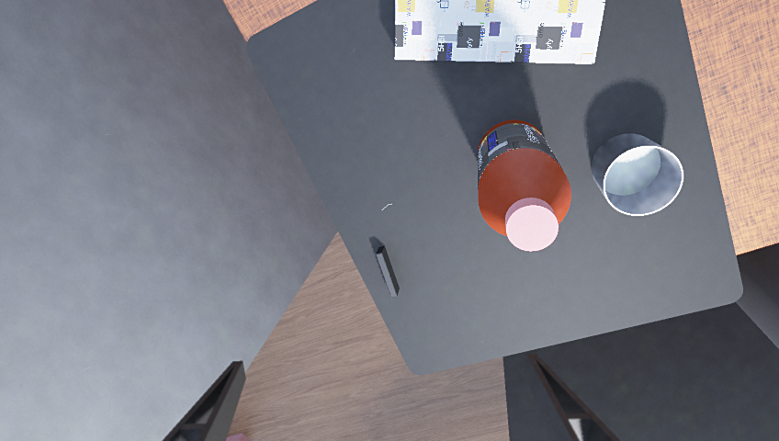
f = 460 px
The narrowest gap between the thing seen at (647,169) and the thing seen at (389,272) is 21.4 centimeters.
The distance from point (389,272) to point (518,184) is 22.4 centimeters.
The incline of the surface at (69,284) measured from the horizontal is 90°.
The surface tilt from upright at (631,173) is 90°.
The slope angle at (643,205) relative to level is 89°.
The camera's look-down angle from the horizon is 65°.
